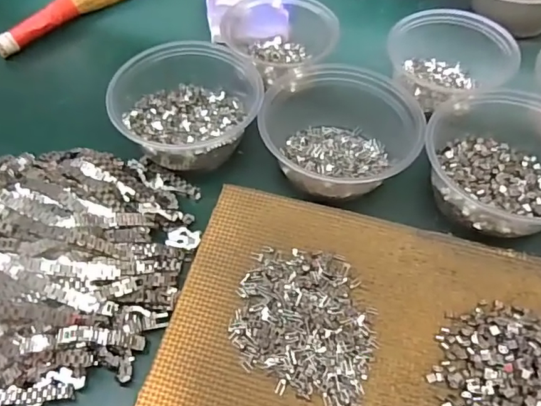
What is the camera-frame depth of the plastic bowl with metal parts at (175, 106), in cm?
44.9
